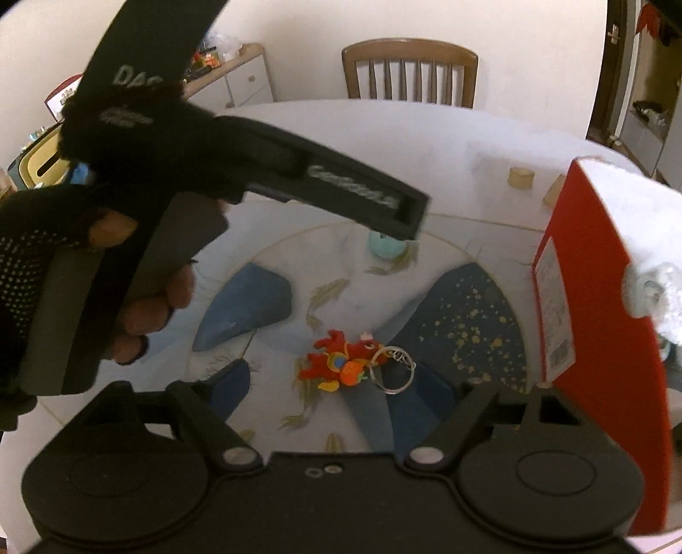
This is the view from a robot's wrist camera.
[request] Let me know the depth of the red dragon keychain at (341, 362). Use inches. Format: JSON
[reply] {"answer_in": 7.6}
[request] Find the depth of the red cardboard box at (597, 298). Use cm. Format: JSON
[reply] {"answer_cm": 12.3}
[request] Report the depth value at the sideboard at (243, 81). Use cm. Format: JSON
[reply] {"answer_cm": 88.8}
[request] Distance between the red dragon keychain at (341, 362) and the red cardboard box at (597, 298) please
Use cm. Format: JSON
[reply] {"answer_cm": 15.4}
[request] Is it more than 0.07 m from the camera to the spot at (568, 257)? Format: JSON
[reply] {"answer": true}
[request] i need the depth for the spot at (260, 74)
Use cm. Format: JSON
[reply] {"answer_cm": 97.1}
